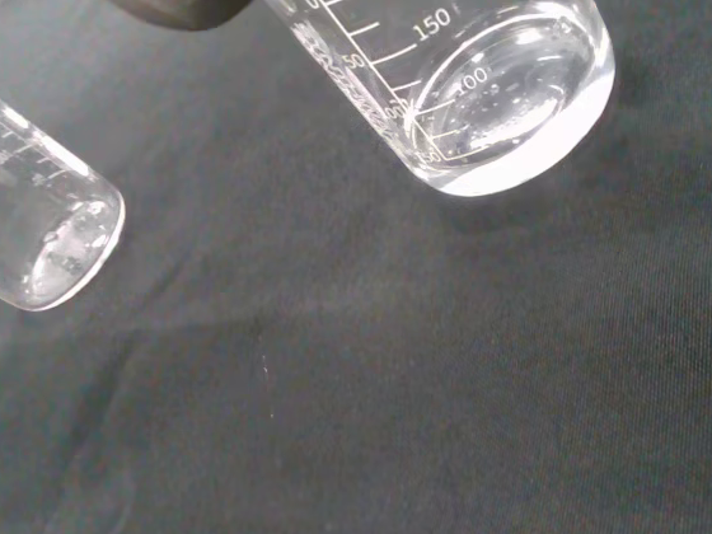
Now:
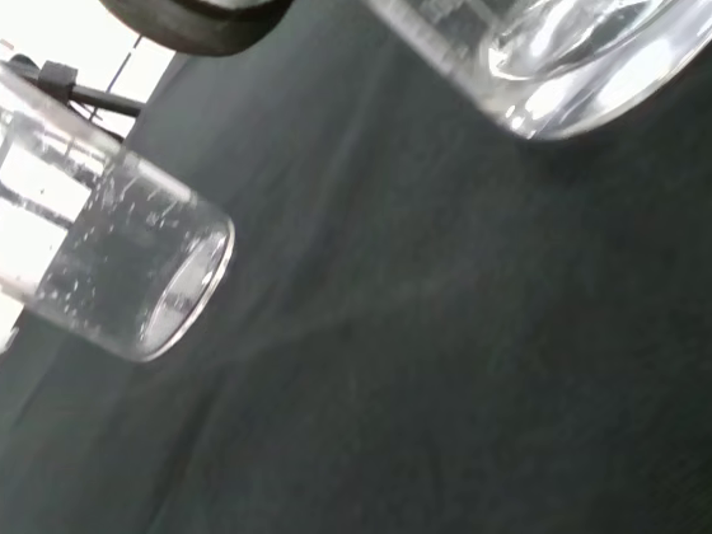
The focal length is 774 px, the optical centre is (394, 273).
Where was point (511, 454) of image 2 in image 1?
[393, 434]
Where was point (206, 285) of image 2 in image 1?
[98, 251]
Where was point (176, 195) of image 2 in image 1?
[74, 166]
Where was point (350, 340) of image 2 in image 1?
[261, 332]
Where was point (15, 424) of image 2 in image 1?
out of view
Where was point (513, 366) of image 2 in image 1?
[395, 375]
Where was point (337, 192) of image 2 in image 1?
[237, 195]
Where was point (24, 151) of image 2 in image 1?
out of view
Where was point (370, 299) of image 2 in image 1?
[278, 301]
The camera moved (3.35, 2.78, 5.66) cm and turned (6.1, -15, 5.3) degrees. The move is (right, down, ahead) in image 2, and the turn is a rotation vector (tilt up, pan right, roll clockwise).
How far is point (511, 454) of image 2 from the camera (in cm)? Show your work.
Same point in image 1: (393, 434)
Lens distortion: small
Without the rotation = (393, 434) rotated by (-6.1, 15, -5.3) degrees = (624, 520)
Disparity in x = 624 - 511 = 113 px
Pixels from centre = 624 - 394 = 230 px
Depth = (focal length × move right - pixels from centre × move ahead) / disparity = (774 × 3.35 - 230 × 5.66) / 113 = (2592.9 - 1301.8) / 113 = 1291.1 / 113 = 11.4 cm
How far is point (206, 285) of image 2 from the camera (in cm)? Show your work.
Same point in image 1: (98, 251)
Lens distortion: small
Without the rotation = (98, 251) rotated by (-6.1, 15, -5.3) degrees = (316, 350)
Disparity in x = 316 - 206 = 110 px
Pixels from centre = 316 - 394 = -78 px
Depth = (focal length × move right - pixels from centre × move ahead) / disparity = (774 × 3.35 - (-78) × 5.66) / 110 = (2592.9 - (-441.48)) / 110 = 3034.38 / 110 = 27.6 cm
